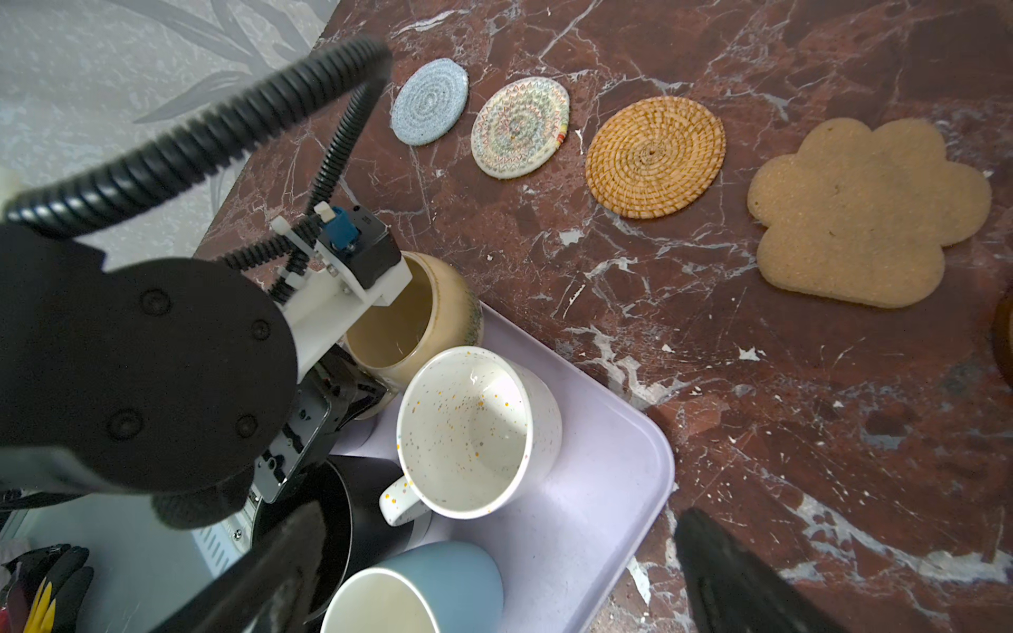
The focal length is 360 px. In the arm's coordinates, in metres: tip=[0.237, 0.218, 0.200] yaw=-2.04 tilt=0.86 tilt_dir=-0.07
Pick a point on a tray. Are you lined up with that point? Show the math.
Tray: at (564, 537)
Going straight down, the gripper lands at: (595, 469)
Gap right in the image ~ -0.024 m
Gap up in the image ~ -0.043 m
Image right, in the arm's axes = (cos(yaw), sin(yaw)) = (cos(-2.04), sin(-2.04)) = (-0.452, -0.892)
Image up, in the arm's axes = (-sin(yaw), cos(yaw)) = (0.892, -0.452)
Move = gap right * image right + gap up * image up = -0.024 * (-0.452, -0.892) + (-0.043) * (0.892, -0.452) = (-0.028, 0.041) m
Goal = tip + move = (0.237, 0.218) + (-0.028, 0.041) = (0.209, 0.259) m
Distance to move = sqrt((-0.028)**2 + 0.041**2) = 0.050 m
Lined up (within 0.02 m)? 0.050 >= 0.02, so no
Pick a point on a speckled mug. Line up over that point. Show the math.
Speckled mug: at (480, 423)
Going straight down, the gripper lands at: (595, 469)
Gap right in the image ~ -0.089 m
Gap up in the image ~ 0.032 m
Image right, in the arm's axes = (cos(yaw), sin(yaw)) = (cos(-2.04), sin(-2.04)) = (-0.452, -0.892)
Image up, in the arm's axes = (-sin(yaw), cos(yaw)) = (0.892, -0.452)
Move = gap right * image right + gap up * image up = -0.089 * (-0.452, -0.892) + 0.032 * (0.892, -0.452) = (0.069, 0.065) m
Goal = tip + move = (0.237, 0.218) + (0.069, 0.065) = (0.306, 0.283) m
Distance to move = sqrt(0.069**2 + 0.065**2) = 0.095 m
Lined up already (within 0.02 m)? 0.095 >= 0.02, so no
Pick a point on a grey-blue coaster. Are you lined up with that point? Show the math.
Grey-blue coaster: at (430, 99)
Going straight down, the gripper lands at: (595, 469)
Gap right in the image ~ -0.154 m
Gap up in the image ~ 0.378 m
Image right, in the arm's axes = (cos(yaw), sin(yaw)) = (cos(-2.04), sin(-2.04)) = (-0.452, -0.892)
Image up, in the arm's axes = (-sin(yaw), cos(yaw)) = (0.892, -0.452)
Move = gap right * image right + gap up * image up = -0.154 * (-0.452, -0.892) + 0.378 * (0.892, -0.452) = (0.407, -0.033) m
Goal = tip + move = (0.237, 0.218) + (0.407, -0.033) = (0.644, 0.185) m
Distance to move = sqrt(0.407**2 + (-0.033)**2) = 0.408 m
Lined up (within 0.02 m)? 0.408 >= 0.02, so no
